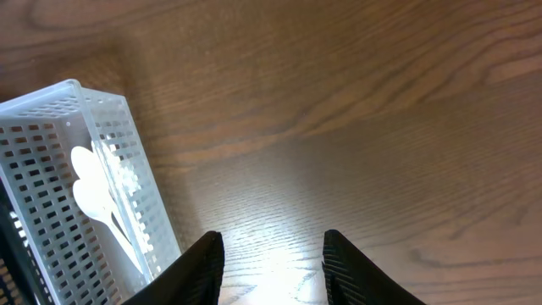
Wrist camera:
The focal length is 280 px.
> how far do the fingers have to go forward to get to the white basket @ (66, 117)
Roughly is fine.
27 centimetres from the fingertips.
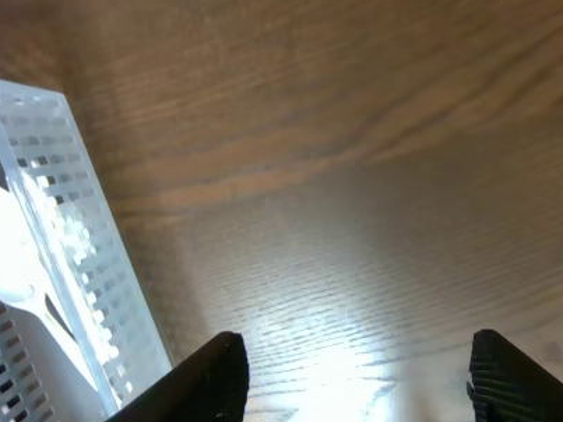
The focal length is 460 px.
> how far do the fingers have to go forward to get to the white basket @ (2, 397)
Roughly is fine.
17 centimetres from the fingertips.
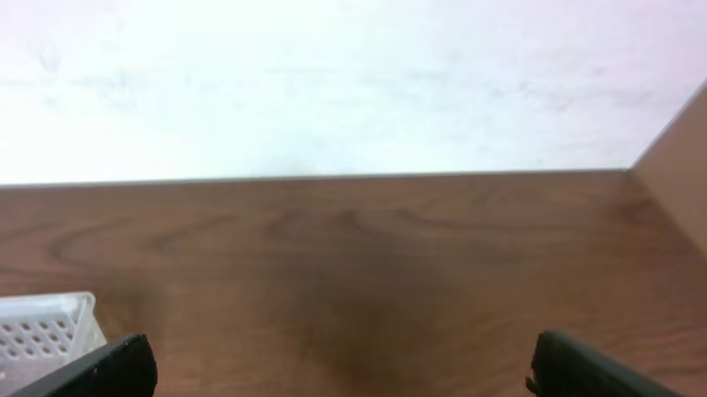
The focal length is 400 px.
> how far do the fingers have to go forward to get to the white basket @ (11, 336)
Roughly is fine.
18 centimetres from the fingertips.
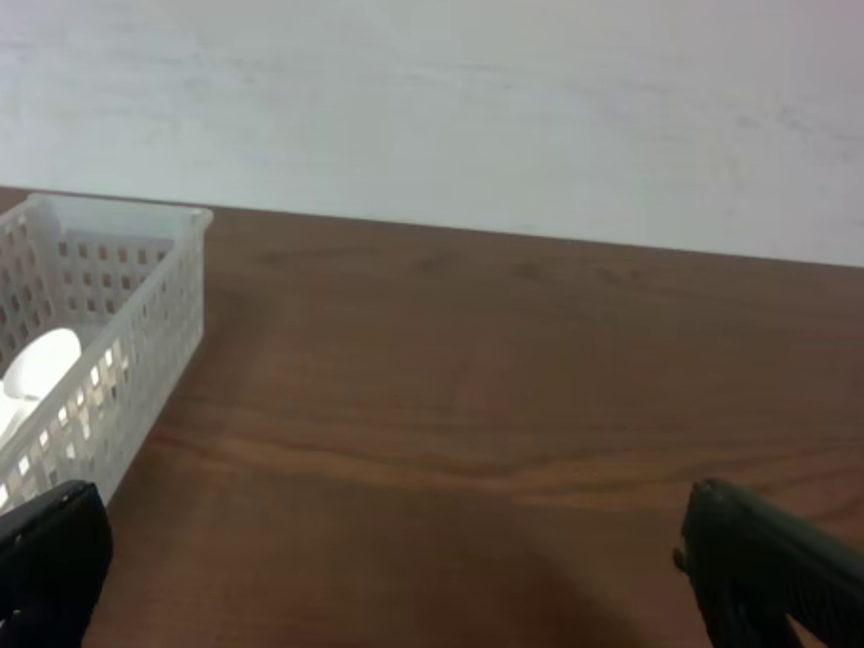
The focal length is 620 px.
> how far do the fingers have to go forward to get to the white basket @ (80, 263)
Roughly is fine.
30 centimetres from the fingertips.
